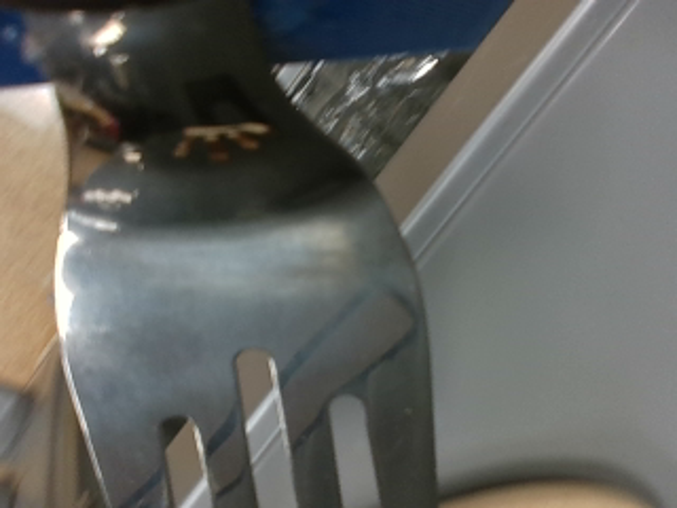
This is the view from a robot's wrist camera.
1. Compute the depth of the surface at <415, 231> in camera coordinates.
Its depth is about 6.8 inches.
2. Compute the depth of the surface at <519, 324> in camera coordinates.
Its depth is about 7.3 inches.
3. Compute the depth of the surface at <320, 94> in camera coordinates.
Its depth is about 12.6 inches.
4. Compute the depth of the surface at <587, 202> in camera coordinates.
Its depth is about 7.0 inches.
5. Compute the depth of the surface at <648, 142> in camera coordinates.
Its depth is about 6.9 inches.
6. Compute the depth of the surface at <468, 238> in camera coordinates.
Its depth is about 6.9 inches.
